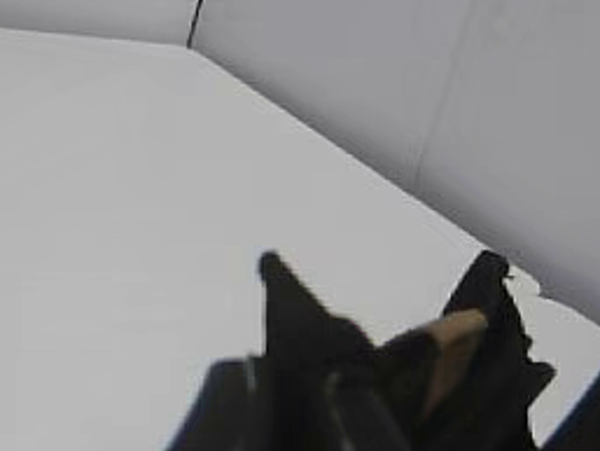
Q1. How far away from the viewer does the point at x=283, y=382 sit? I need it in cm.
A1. Close to 11.1 cm.

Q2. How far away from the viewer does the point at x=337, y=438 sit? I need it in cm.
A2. Close to 9.8 cm.

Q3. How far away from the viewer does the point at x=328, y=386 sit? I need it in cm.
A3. Close to 10.9 cm.

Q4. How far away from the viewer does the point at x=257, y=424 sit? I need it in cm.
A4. Close to 10.2 cm.

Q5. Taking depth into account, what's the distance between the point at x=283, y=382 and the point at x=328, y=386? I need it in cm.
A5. Close to 0.5 cm.

